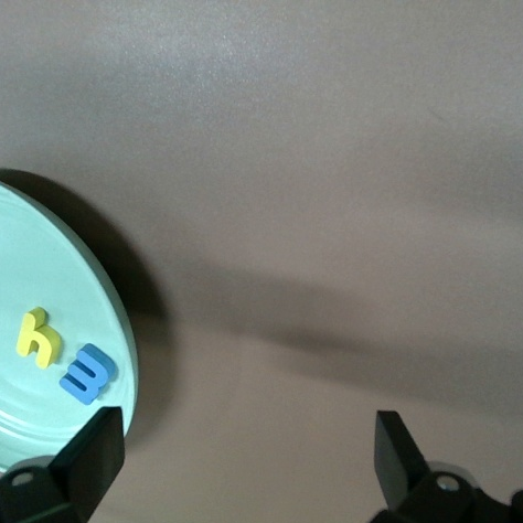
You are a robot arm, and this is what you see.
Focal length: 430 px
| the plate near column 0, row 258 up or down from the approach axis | Up |
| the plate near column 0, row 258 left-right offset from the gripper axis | Left: 153mm |
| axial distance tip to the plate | 92mm |
